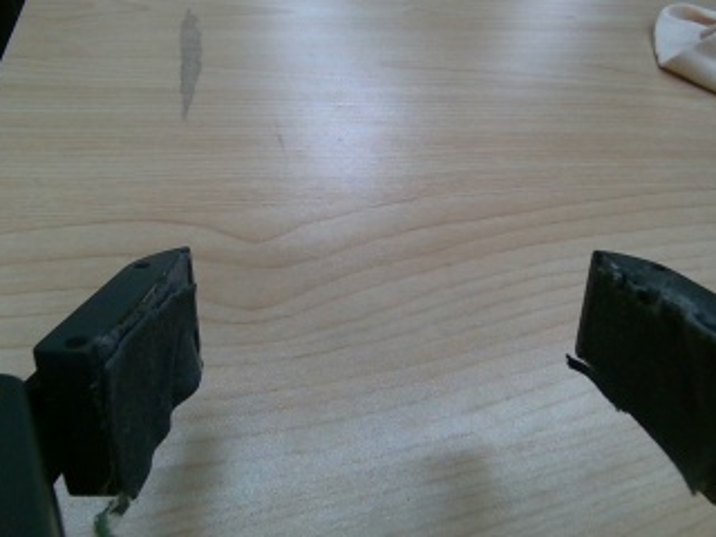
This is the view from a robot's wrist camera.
which is deeper the spot at pixel (634,137) or the spot at pixel (202,327)

the spot at pixel (634,137)

Tell me if the spot at pixel (41,222) is farther away than the spot at pixel (488,146).

no

Which one is more distant from the lens: the spot at pixel (542,330) or the spot at pixel (74,488)?

the spot at pixel (542,330)

Find out if the spot at pixel (392,168) is farther than 0.11 m from the camera

yes

Distance of the spot at pixel (488,146) relative to the spot at pixel (41,222)?

roughly 0.164 m

